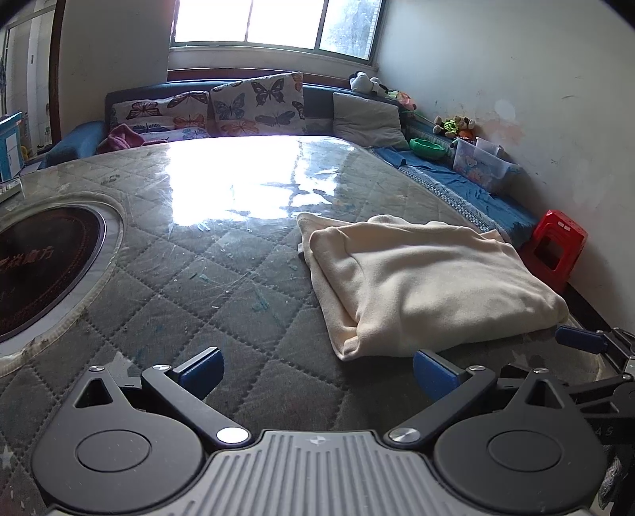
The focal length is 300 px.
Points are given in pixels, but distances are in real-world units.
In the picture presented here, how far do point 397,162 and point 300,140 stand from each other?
51.80 inches

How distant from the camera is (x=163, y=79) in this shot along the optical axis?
4.480 feet

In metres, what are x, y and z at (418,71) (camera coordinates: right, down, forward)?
(0.912, -1.904, 2.088)

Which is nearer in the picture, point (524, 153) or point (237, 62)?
point (524, 153)

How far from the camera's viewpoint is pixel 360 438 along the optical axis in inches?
2.42

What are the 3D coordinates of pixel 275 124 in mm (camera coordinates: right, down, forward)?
(-273, -978, 1672)

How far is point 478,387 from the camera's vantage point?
8.0cm

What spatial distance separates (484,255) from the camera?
0.296 metres

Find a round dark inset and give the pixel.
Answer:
[44,270]

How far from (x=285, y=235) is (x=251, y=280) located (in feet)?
0.244

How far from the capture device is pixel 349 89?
7.470 feet

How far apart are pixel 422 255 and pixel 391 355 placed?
119 millimetres

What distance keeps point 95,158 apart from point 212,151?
0.243m

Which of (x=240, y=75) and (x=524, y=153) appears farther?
(x=240, y=75)

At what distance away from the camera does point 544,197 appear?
1478mm

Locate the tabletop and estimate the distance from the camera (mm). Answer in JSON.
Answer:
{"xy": [199, 278], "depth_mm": 221}

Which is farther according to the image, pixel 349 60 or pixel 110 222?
pixel 349 60

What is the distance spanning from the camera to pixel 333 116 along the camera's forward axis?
192.4 centimetres

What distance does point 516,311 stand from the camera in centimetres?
22.2

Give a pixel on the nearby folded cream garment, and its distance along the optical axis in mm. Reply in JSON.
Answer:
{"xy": [429, 286], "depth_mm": 229}
